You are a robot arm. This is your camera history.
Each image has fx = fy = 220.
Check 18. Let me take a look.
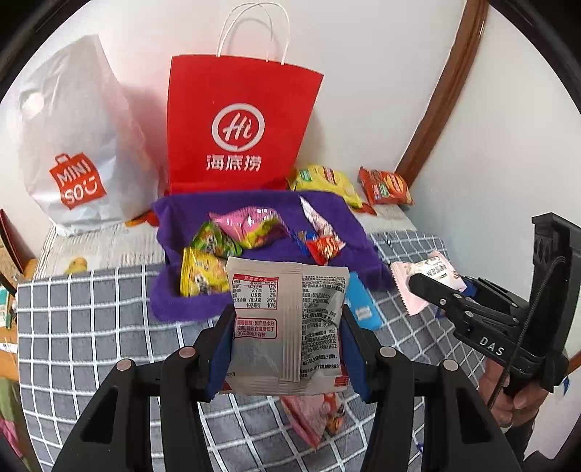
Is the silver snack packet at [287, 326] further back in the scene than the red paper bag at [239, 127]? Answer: No
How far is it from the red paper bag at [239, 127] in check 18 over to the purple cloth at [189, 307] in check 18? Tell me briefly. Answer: Roughly 27.3cm.
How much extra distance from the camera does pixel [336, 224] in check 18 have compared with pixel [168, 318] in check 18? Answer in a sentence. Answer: I'd say 19.5cm.
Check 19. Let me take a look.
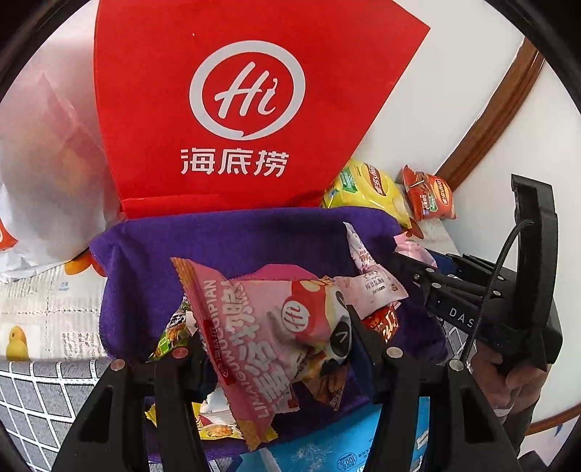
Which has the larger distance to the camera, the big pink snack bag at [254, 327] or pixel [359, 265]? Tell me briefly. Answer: Probably pixel [359, 265].
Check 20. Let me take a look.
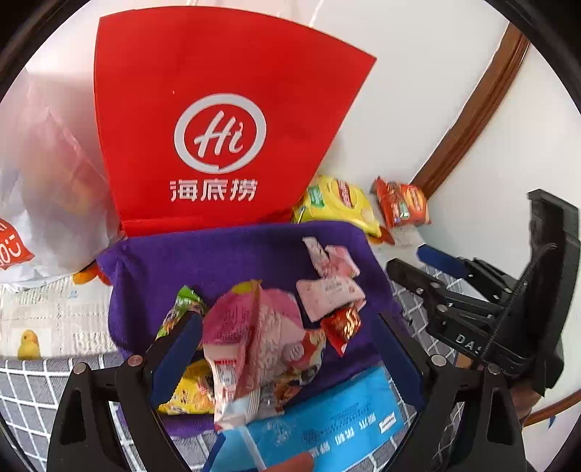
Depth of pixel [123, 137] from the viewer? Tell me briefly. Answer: Close to 13.2cm.
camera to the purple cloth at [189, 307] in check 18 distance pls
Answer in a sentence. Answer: That's 23.6cm.
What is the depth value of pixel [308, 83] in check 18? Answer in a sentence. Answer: The depth is 27.0cm.
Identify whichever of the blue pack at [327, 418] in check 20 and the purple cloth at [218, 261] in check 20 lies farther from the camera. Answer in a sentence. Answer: It's the purple cloth.
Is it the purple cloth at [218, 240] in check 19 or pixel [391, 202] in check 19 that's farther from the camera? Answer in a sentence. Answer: Pixel [391, 202] in check 19 is the farther one.
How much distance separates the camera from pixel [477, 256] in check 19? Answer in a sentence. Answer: The depth is 44.8cm.
